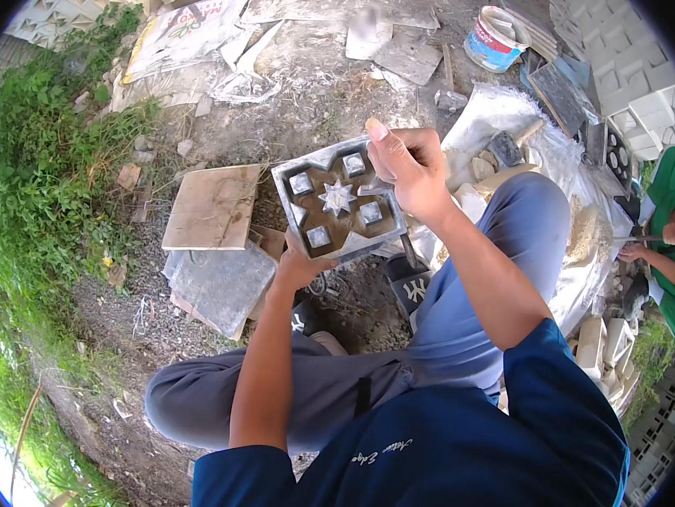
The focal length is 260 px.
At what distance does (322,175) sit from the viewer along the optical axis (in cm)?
58.1

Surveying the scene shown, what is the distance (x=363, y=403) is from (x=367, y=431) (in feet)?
0.48

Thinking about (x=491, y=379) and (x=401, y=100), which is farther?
(x=401, y=100)

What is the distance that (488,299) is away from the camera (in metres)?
0.27

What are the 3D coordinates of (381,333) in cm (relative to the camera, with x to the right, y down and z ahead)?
(12.1, 21.4, 67.3)

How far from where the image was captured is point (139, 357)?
0.68m

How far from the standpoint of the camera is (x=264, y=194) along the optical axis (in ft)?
2.23

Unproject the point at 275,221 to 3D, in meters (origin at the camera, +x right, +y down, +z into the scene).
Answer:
(-0.165, -0.086, 0.677)

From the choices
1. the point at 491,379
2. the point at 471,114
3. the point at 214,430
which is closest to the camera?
the point at 214,430

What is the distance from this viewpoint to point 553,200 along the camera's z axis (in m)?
0.25

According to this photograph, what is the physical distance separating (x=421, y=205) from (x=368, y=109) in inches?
21.29

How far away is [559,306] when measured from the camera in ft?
2.10

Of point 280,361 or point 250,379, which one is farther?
point 280,361

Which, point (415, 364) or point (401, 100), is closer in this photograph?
point (415, 364)

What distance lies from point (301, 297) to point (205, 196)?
1.217 feet

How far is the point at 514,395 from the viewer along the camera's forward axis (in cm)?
21.1

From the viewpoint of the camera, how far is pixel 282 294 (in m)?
0.42

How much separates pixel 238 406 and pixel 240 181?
54.0 cm

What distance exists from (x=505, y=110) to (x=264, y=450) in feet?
3.19

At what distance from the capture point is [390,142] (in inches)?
8.13

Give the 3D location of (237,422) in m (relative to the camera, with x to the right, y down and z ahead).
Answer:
(-0.128, 0.216, 0.263)

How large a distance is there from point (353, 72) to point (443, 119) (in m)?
0.29

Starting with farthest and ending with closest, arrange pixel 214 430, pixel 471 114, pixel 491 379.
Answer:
pixel 471 114
pixel 491 379
pixel 214 430
